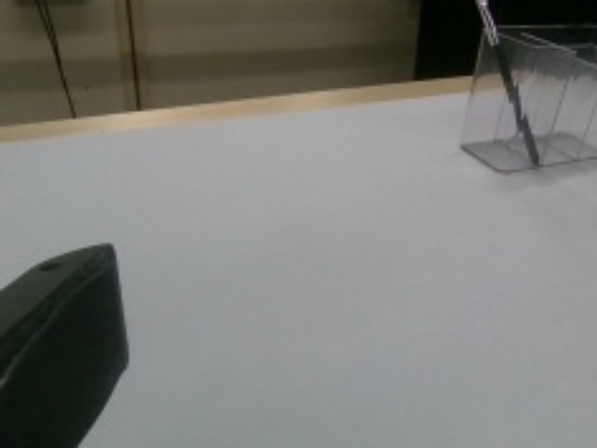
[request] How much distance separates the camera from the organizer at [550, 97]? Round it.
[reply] 0.40 meters.
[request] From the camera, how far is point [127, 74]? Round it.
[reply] 1.51 meters.
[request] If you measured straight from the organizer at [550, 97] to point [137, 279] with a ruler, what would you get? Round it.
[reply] 0.32 meters.
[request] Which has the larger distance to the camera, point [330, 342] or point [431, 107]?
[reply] Point [431, 107].
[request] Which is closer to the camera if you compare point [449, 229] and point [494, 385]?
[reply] Point [494, 385].
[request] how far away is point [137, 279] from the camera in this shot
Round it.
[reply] 0.29 meters.
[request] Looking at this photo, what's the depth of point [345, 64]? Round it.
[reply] 1.80 meters.
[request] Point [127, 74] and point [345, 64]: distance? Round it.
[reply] 0.69 meters.
